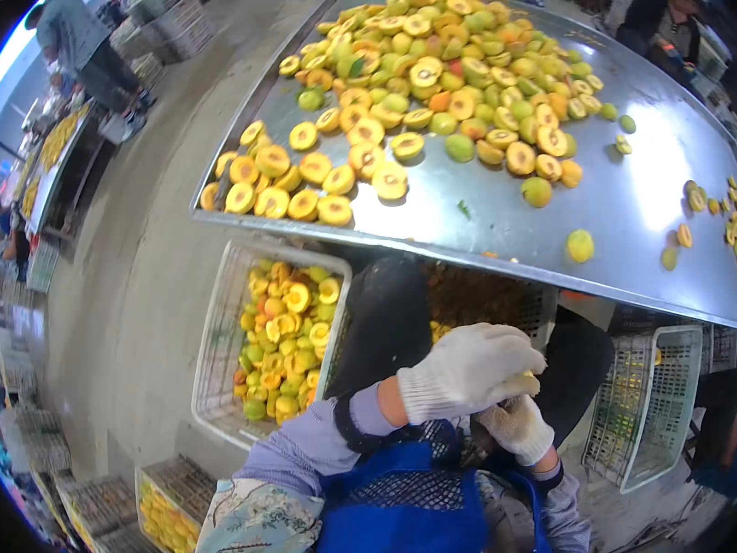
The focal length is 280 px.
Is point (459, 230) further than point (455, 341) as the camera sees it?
Yes

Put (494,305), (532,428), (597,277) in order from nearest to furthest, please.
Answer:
1. (532,428)
2. (597,277)
3. (494,305)

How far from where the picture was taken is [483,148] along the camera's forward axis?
18.31 inches

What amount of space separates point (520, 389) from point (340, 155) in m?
0.516

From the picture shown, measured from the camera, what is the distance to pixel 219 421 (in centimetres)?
62.3

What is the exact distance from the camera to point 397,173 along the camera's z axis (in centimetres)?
47.2

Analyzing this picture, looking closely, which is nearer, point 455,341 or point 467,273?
point 455,341

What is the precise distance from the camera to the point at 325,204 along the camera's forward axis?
47.6 cm

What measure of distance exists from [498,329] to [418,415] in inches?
4.77

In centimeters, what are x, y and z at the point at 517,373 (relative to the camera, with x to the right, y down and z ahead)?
(13.3, 8.9, 22.1)

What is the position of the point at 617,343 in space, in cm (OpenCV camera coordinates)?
(78.2, 22.3, 61.7)

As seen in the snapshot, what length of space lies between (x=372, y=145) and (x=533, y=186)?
311 millimetres

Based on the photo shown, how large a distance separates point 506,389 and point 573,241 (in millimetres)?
354

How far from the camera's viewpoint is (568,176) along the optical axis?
441 millimetres

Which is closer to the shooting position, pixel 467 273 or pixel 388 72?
pixel 388 72

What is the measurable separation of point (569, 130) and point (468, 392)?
0.615m

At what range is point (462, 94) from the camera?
47.8cm

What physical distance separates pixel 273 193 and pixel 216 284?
32.1 centimetres

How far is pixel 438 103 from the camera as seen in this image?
495mm

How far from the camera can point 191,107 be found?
120.5cm

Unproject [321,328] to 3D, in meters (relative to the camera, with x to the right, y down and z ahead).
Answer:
(-0.123, 0.136, 0.719)

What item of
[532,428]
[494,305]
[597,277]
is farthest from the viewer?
[494,305]

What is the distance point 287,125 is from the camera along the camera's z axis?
1.901ft
